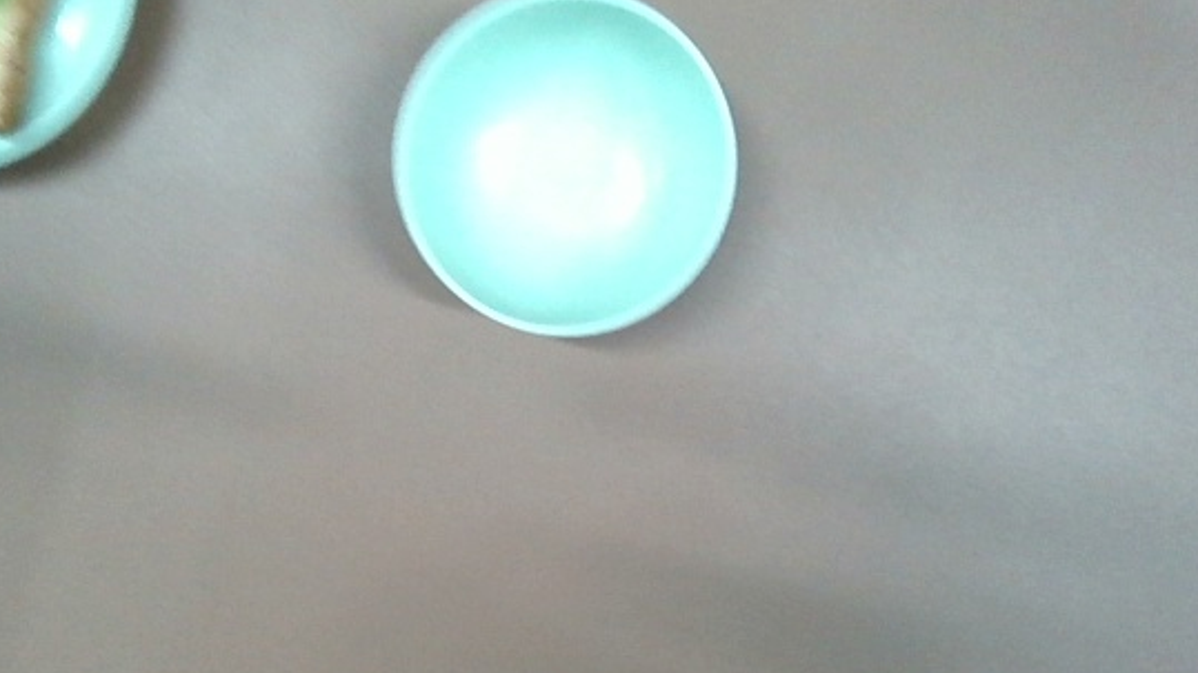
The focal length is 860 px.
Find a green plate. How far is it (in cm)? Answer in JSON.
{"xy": [98, 9], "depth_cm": 37.5}
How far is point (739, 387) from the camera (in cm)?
41.5
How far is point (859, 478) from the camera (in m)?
0.423
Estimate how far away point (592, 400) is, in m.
0.417
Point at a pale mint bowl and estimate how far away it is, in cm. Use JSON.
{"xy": [563, 161], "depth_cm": 38.3}
